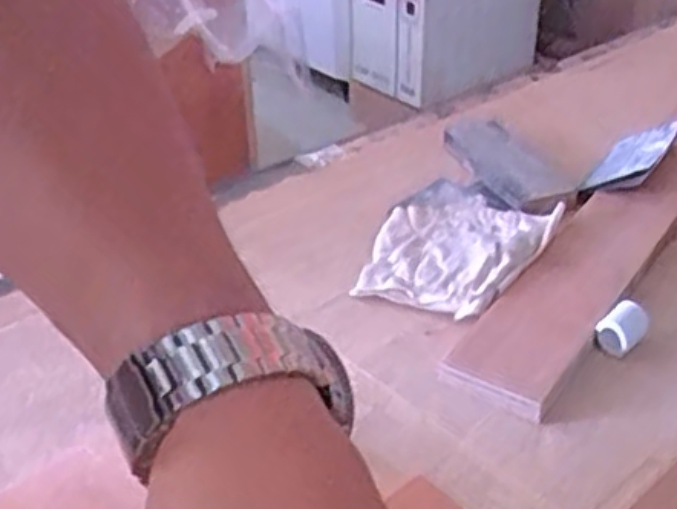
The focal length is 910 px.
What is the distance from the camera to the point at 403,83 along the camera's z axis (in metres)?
2.15

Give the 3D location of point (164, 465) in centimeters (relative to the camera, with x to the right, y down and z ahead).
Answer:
(-4.4, 5.4, 24.2)

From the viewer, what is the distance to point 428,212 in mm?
784

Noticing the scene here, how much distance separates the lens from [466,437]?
1.938ft

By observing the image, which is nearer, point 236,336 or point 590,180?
point 236,336

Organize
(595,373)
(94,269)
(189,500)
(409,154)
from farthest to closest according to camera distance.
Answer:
(409,154), (595,373), (94,269), (189,500)

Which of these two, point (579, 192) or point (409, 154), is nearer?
point (579, 192)

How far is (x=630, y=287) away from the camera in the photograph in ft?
2.23

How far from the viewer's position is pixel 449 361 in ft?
2.04

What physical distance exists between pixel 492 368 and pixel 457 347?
4.0 cm

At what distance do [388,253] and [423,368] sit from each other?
0.15 m

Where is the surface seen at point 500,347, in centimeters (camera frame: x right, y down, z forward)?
(11.2, 6.4, 62.2)

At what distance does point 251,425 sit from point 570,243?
0.52 m

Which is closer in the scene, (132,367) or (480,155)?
(132,367)

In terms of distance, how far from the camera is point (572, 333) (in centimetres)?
62.4

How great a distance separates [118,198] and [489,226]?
50.3 centimetres

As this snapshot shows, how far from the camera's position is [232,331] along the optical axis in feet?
0.83

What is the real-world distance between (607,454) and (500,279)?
0.17 metres

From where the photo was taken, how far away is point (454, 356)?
2.051ft

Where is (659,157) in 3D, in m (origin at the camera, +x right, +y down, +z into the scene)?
(0.298, -0.091, 0.816)

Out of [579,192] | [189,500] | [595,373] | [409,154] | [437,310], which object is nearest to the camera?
[189,500]

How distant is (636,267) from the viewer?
2.266 ft

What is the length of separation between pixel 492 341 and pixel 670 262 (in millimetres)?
191
